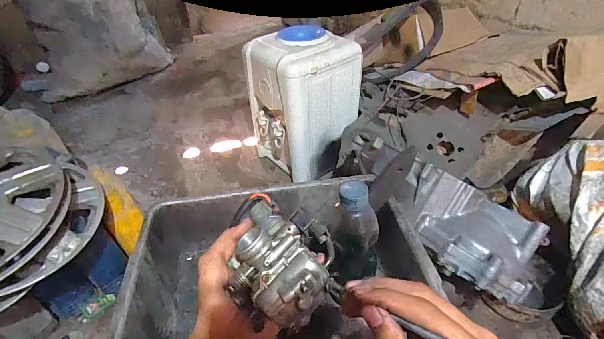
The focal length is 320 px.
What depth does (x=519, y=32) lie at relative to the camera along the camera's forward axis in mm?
1180

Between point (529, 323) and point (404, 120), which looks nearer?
point (529, 323)

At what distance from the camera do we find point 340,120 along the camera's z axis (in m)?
1.138

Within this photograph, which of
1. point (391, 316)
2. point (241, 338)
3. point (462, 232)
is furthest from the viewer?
point (462, 232)

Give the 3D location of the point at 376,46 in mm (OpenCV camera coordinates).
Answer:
(285, -471, 1214)

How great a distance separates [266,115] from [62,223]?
69.6 centimetres

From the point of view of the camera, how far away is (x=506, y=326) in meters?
0.805

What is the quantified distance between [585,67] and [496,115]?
9.82 inches

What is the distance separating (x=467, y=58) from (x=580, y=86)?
0.319 m

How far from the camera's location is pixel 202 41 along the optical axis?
2404mm

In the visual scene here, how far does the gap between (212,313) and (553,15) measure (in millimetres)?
1456

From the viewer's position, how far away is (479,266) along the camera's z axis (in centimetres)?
56.5

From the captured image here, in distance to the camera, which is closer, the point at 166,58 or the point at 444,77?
the point at 444,77

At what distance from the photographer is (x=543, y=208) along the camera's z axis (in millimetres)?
868

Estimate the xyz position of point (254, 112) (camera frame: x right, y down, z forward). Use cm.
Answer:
(-17.8, -21.2, 118.7)

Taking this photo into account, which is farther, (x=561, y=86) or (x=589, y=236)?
(x=561, y=86)

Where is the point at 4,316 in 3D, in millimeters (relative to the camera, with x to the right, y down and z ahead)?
(-676, 336, 725)

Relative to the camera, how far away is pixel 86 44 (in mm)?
1676

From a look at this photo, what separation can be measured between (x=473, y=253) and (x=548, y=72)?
0.651m

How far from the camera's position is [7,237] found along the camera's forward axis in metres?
0.572

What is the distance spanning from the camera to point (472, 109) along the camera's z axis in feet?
3.315

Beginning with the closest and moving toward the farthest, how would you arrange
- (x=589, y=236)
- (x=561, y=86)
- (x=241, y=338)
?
(x=241, y=338) < (x=589, y=236) < (x=561, y=86)

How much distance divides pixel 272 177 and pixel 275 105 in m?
0.323
